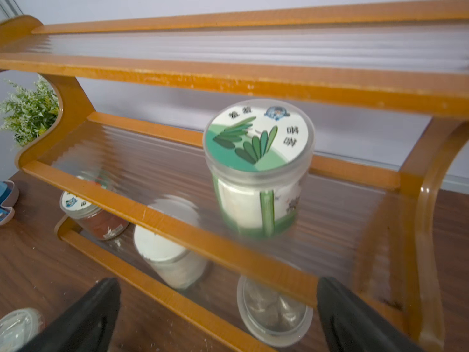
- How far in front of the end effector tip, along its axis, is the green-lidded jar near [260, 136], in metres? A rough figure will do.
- around 0.09 metres
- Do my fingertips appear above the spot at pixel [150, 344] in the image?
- yes
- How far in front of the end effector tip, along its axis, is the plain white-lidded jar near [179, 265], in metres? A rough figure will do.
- around 0.12 metres
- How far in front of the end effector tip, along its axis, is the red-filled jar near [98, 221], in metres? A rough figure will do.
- around 0.21 metres
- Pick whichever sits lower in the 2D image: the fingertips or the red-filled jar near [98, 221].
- the fingertips
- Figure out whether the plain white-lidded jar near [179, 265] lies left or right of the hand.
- left
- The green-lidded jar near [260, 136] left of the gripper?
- no
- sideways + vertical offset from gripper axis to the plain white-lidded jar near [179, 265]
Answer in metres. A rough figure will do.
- 0.04 metres left, 0.13 metres down
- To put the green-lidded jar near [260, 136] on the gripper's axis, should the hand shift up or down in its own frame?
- up
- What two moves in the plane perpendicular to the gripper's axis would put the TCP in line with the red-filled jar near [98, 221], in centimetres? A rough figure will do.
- 18 centimetres left, 14 centimetres down
